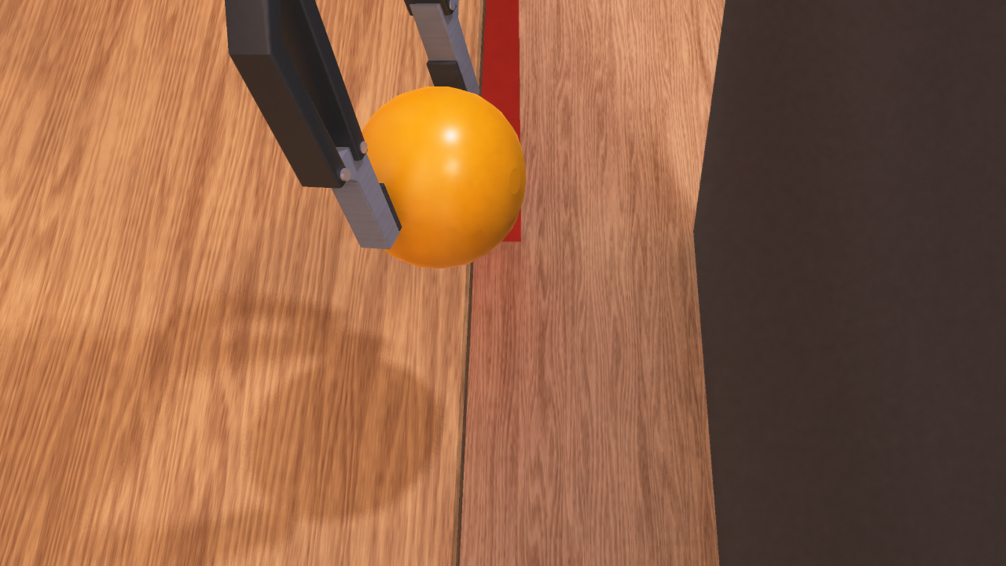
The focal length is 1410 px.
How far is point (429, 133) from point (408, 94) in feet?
0.09

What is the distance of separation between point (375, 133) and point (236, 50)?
99 mm

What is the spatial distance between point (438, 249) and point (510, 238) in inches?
49.49

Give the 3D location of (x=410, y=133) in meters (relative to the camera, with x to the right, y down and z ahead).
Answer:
(-0.035, -0.057, 0.541)

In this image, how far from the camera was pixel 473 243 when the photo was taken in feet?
1.82

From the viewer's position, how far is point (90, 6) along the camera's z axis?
86.4 centimetres

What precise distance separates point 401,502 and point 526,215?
120.9 cm

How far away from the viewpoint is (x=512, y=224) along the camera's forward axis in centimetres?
57.0

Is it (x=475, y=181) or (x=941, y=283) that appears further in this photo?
(x=941, y=283)

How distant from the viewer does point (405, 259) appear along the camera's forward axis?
0.56m

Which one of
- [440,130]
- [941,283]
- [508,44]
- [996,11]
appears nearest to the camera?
[440,130]

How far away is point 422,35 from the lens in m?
0.57

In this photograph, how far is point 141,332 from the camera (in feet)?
2.33

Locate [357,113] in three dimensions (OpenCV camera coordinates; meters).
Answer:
(-0.083, -0.097, 0.804)

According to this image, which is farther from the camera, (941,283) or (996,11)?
(941,283)

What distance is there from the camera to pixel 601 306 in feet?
5.72

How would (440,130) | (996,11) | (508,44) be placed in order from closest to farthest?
(440,130), (996,11), (508,44)

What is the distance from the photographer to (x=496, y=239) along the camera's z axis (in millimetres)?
562

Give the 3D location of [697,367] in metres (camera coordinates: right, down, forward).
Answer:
(0.233, 0.101, 1.687)

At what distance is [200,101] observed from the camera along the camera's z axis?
81.2 cm

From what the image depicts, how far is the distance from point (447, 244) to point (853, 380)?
41.5 cm

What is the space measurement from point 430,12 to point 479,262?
4.040 ft
